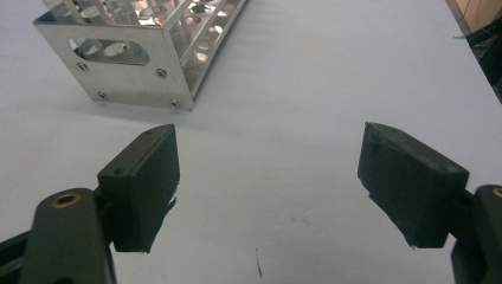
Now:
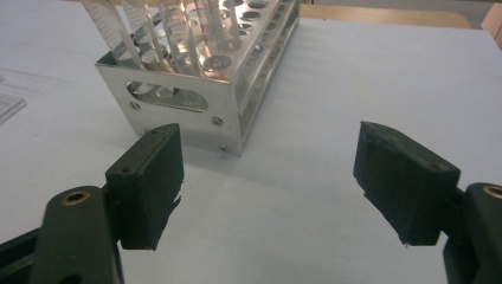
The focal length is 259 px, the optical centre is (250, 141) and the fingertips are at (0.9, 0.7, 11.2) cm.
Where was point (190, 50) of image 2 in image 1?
[127, 3]
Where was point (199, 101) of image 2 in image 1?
[144, 54]
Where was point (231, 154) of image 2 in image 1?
[183, 109]
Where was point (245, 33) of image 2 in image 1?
out of view
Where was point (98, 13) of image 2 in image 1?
out of view
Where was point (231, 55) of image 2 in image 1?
[166, 4]
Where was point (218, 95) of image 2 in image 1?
[155, 42]
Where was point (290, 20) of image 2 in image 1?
out of view
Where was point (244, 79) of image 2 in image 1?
[188, 33]
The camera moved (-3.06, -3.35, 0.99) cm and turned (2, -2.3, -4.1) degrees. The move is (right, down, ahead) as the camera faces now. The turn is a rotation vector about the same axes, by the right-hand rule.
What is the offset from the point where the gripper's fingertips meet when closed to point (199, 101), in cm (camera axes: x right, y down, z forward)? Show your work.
Same point in image 1: (144, 54)
Lens distortion: small
Corrected for the turn = (144, 54) rotated by (-2, 2.3, 4.1) degrees = (163, 58)
Disparity in y = 58 - 101 = -43 px
Pixels from centre = 58 - 141 = -83 px
Depth = (focal length × move down - pixels from centre × move ahead) / disparity = (259 × (-3.35) - (-83) × 0.99) / (-43) = (-867.65 - (-82.17)) / (-43) = -785.48 / (-43) = 18.3 cm
Right of the camera = (x - centre x) × depth / focal length = (199 - 250) × 18.3 / 259 = -3.6 cm
Down from the camera = (y - centre y) × depth / focal length = (101 - 141) × 18.3 / 259 = -2.8 cm
From the fingertips = (right, down, depth) - fingertips = (-3.6, -2.8, 18.3) - (0.9, 0.7, 11.2) = (-4.5, -3.5, 7.1) cm
Between the fingers? no
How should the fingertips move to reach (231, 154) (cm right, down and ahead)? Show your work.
Same point in image 1: (183, 109)
Lens distortion: small
Corrected for the turn = (183, 109) rotated by (-2, 2.3, 4.1) degrees = (196, 114)
Disparity in y = 114 - 154 = -40 px
Pixels from centre = 114 - 141 = -27 px
Depth = (focal length × move down - pixels from centre × move ahead) / disparity = (259 × (-3.35) - (-27) × 0.99) / (-40) = (-867.65 - (-26.73)) / (-40) = -840.92 / (-40) = 21.0 cm
Right of the camera = (x - centre x) × depth / focal length = (231 - 250) × 21.0 / 259 = -1.5 cm
Down from the camera = (y - centre y) × depth / focal length = (154 - 141) × 21.0 / 259 = 1.1 cm
From the fingertips = (right, down, depth) - fingertips = (-1.5, 1.1, 21.0) - (0.9, 0.7, 11.2) = (-2.4, 0.4, 9.8) cm
Between the fingers? no
